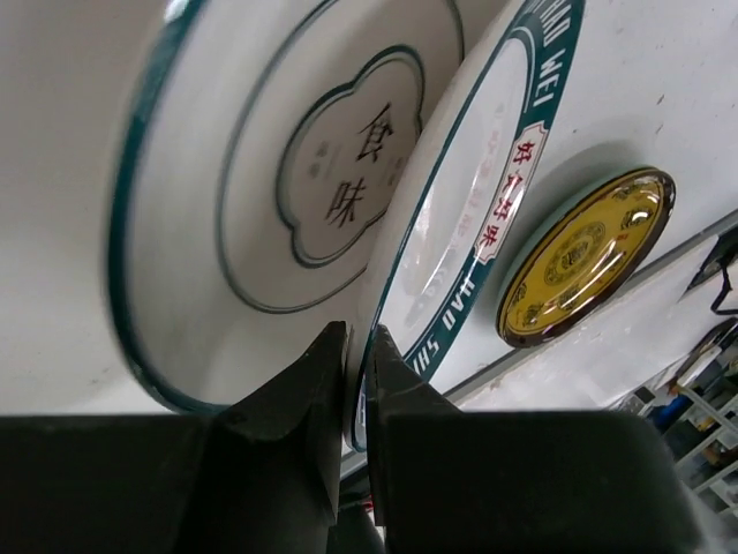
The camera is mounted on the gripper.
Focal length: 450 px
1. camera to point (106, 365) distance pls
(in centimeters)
Point (106, 365) sits about 17.8 centimeters away.
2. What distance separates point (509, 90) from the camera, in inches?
6.9 inches, roughly.
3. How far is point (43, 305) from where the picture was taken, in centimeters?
It's about 14.8 centimeters away.
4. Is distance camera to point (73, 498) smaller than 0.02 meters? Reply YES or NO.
NO
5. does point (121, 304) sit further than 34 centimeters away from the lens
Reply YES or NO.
NO
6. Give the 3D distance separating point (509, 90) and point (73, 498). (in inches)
~7.3 inches
